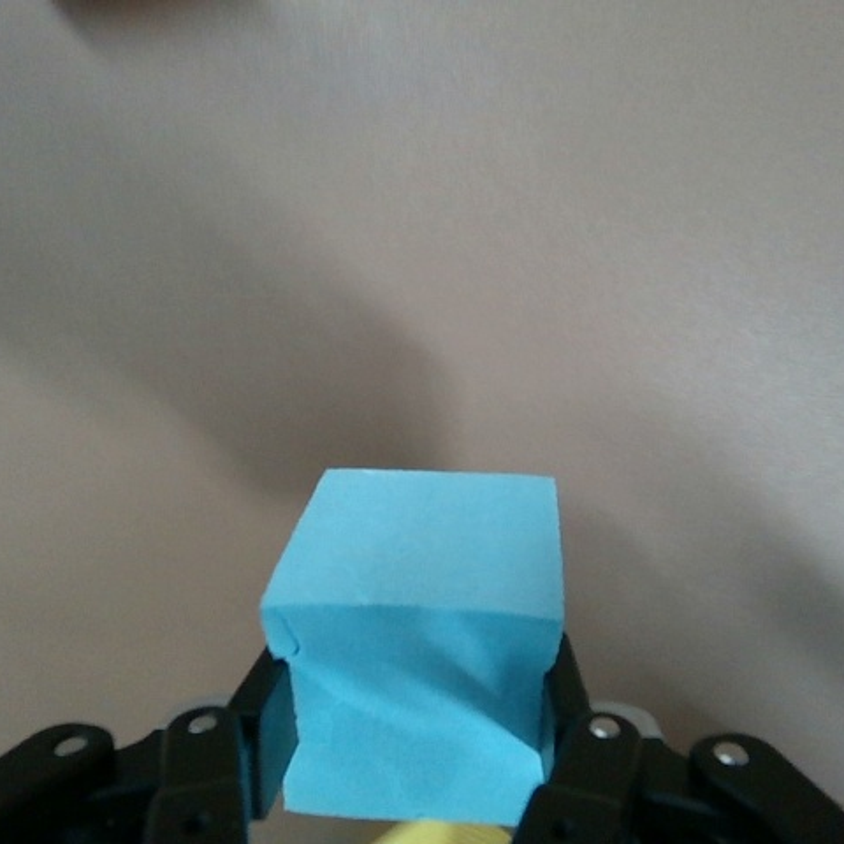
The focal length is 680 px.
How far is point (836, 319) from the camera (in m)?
0.239
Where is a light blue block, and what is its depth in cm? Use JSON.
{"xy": [414, 605], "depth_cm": 12.6}
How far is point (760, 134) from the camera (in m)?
0.223
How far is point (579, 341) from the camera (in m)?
0.246
